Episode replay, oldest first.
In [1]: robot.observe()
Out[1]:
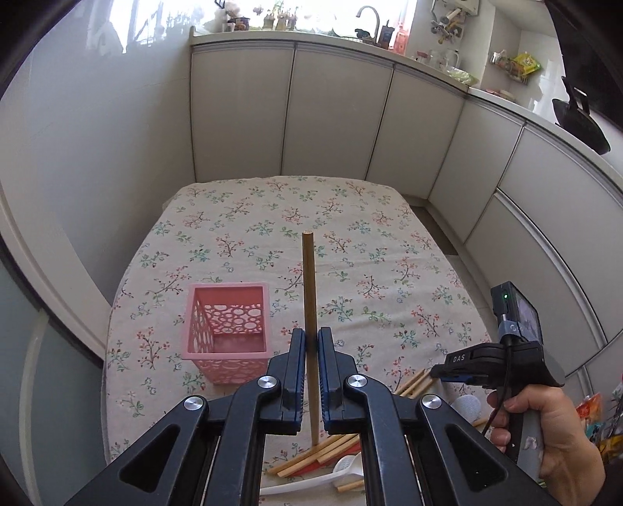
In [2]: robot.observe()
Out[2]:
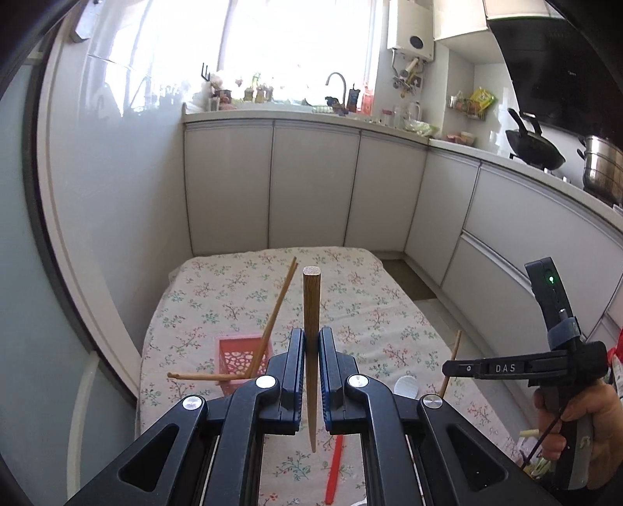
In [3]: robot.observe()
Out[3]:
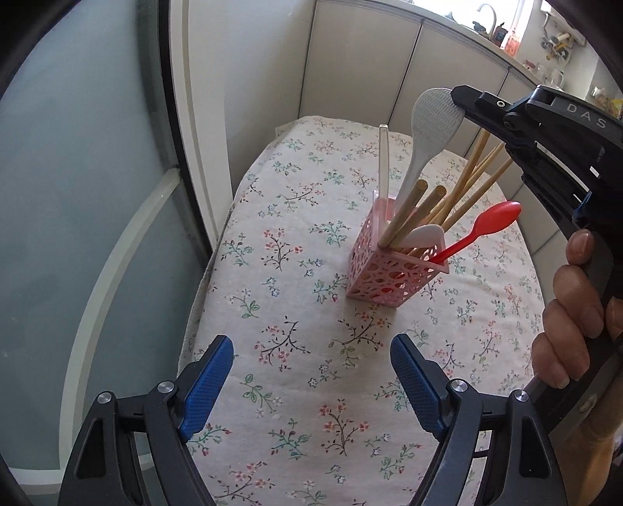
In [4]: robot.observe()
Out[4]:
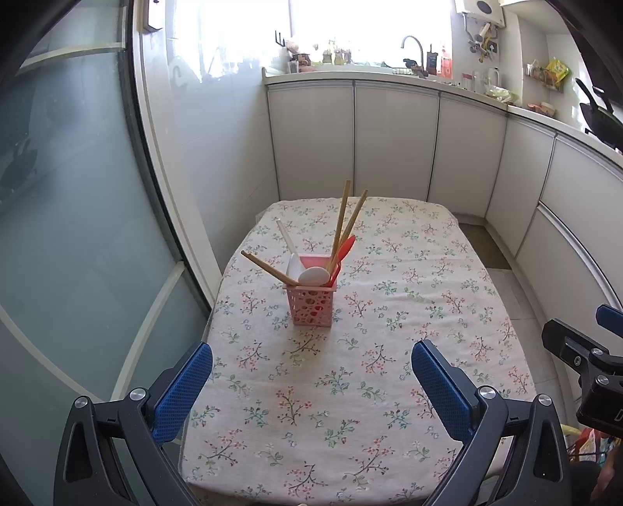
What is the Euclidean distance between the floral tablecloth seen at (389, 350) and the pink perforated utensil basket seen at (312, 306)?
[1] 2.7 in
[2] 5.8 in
2

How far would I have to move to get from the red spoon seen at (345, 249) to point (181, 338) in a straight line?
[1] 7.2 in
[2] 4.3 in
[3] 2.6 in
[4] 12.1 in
4

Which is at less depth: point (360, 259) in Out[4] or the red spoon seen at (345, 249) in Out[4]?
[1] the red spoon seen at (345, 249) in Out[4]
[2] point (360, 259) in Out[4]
1

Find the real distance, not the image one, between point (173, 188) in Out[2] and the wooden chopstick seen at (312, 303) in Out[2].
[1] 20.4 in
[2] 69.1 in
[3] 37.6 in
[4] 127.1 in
3

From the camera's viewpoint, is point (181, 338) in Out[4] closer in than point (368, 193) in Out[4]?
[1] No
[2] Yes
2

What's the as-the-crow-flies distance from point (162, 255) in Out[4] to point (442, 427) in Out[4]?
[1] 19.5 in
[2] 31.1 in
1

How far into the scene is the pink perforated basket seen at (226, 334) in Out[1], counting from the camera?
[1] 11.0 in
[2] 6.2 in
1

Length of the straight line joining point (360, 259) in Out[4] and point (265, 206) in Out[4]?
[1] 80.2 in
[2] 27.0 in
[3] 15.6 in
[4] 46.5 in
2

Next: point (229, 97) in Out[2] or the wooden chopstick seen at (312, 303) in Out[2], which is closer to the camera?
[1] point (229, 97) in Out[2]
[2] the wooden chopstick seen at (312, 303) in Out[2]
2

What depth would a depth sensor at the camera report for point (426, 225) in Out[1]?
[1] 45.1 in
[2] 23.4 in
1

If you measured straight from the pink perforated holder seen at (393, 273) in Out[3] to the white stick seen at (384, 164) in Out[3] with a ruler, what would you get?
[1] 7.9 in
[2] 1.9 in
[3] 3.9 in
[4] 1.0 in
3

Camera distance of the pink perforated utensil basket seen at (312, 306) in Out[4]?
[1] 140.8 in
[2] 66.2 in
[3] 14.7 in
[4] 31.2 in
3

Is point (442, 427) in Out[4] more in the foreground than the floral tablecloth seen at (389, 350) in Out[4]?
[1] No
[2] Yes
2

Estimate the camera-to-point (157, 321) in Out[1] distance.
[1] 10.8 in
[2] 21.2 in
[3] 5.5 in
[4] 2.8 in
1

